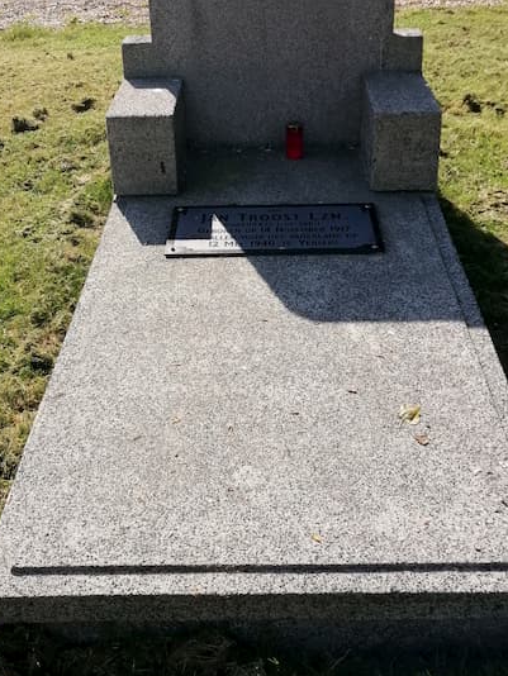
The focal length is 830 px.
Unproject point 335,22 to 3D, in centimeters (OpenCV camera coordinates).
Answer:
(50, -193, 494)

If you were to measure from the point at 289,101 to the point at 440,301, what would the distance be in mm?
2056

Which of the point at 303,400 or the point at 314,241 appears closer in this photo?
the point at 303,400

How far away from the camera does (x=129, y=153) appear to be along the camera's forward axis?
15.4ft

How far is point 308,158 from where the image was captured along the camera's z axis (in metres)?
5.21

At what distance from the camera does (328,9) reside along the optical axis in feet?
16.1

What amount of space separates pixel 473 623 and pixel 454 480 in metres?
0.46

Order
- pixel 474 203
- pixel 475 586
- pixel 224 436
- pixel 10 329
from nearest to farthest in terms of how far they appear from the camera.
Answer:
pixel 475 586
pixel 224 436
pixel 10 329
pixel 474 203

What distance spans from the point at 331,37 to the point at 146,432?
9.79 feet

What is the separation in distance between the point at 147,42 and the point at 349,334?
8.47 feet

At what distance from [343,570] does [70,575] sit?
2.72 ft

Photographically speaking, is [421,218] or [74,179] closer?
[421,218]

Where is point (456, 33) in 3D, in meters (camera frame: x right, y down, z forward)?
(2.07, -3.11, 8.24)

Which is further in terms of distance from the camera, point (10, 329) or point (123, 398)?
point (10, 329)

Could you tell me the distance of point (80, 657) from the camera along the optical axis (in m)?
2.63

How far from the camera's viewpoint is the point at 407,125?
14.7ft

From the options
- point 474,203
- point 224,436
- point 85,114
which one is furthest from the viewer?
point 85,114

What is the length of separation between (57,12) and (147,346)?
7919mm

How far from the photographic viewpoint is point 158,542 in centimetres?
270

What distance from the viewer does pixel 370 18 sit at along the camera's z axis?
490cm

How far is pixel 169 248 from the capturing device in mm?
4293

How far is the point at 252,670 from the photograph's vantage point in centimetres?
254

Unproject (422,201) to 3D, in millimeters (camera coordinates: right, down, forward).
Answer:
(949, -767, 4632)
